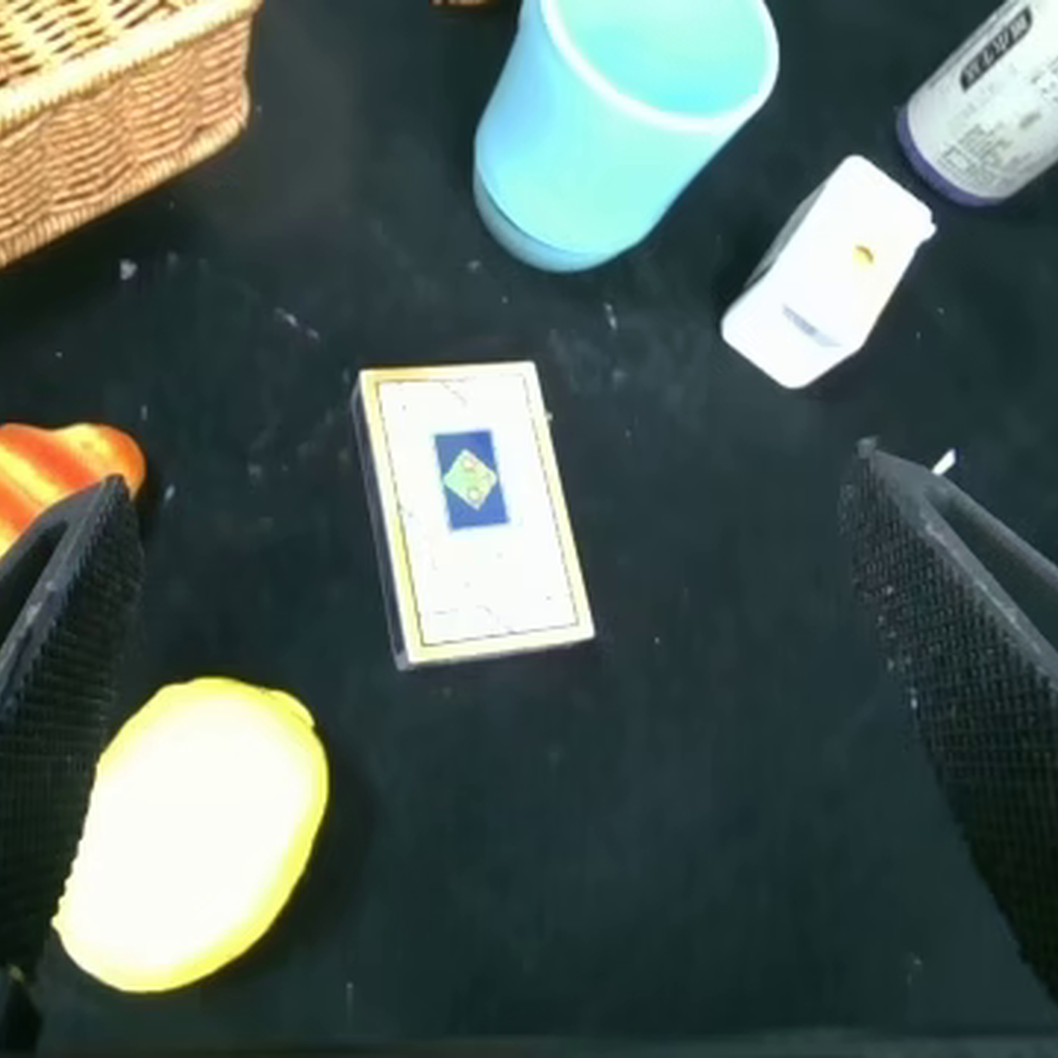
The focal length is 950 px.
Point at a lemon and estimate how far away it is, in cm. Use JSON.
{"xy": [189, 830], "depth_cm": 22.1}
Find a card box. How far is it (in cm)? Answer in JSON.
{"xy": [474, 509], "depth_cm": 30.6}
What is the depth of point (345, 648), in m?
0.298
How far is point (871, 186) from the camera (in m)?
0.364
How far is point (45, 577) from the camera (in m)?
0.094
